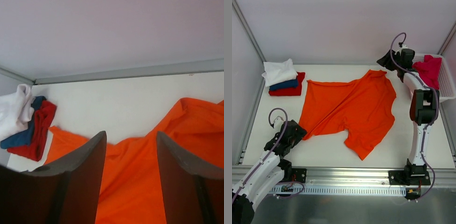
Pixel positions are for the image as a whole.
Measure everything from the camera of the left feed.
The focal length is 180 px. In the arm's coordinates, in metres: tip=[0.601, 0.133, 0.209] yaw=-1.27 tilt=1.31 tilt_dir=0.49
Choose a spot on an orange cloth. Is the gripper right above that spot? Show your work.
Orange cloth: at (206, 130)
Going straight down, the gripper lands at: (199, 159)
Gap right in the picture: about 0.020 m
Gap up in the picture: about 0.041 m
Picture right, in the arm's axes = (cos(yaw), sin(yaw)) = (cos(-1.27), sin(-1.27)) = (0.296, -0.955)
Picture up, in the arm's axes = (-sin(yaw), cos(yaw)) = (0.955, 0.296)
Move = gap right * picture right + gap up * picture up = 0.020 * (0.296, -0.955) + 0.041 * (0.955, 0.296) = (0.045, -0.007) m
New position = tip + move = (0.601, 0.133) + (0.045, -0.007) = (0.646, 0.126) m
Length of the move = sqrt(0.045^2 + (-0.007)^2) = 0.046 m
Lined up (within 0.02 m)? 0.046 >= 0.02, so no
